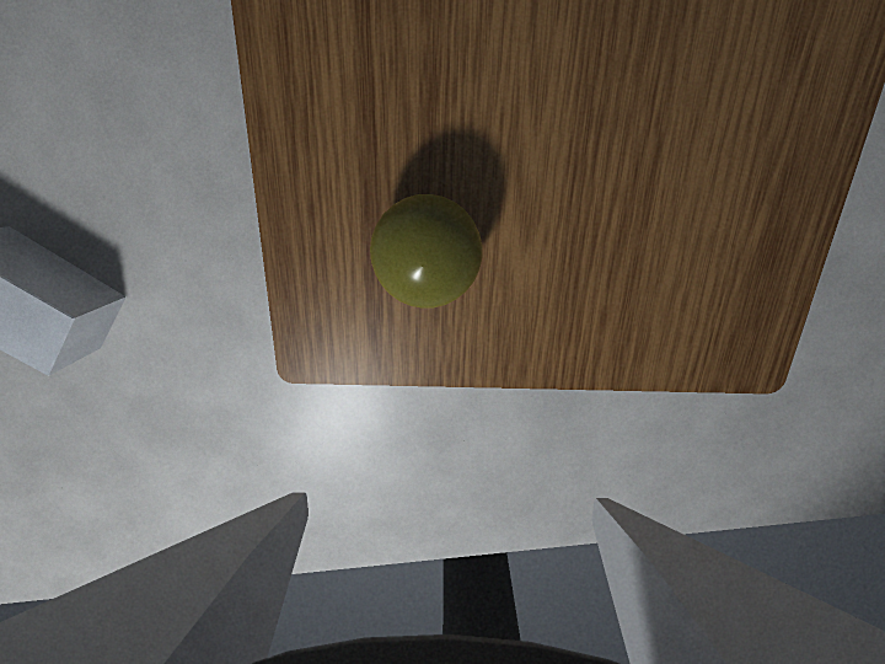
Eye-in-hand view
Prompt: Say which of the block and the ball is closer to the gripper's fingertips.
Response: The ball.

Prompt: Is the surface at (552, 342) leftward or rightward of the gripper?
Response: Right.

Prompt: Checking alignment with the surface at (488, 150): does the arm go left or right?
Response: Right.

